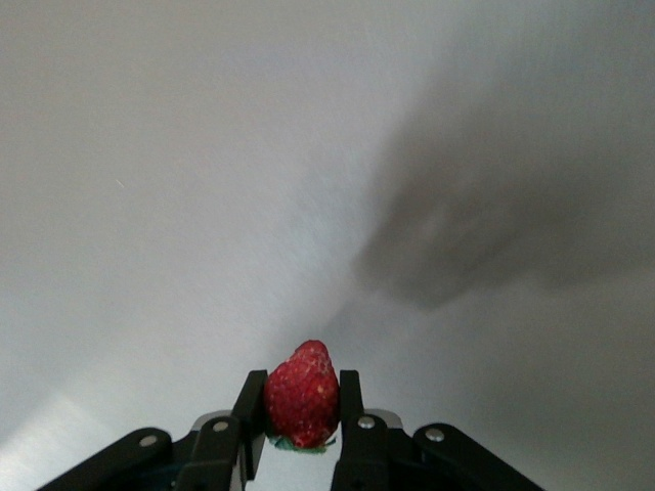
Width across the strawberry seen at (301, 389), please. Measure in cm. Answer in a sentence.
The real-world width of the strawberry seen at (301, 389) is close to 2.6 cm.
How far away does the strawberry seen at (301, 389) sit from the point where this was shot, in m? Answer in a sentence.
The strawberry seen at (301, 389) sits 0.136 m from the camera.
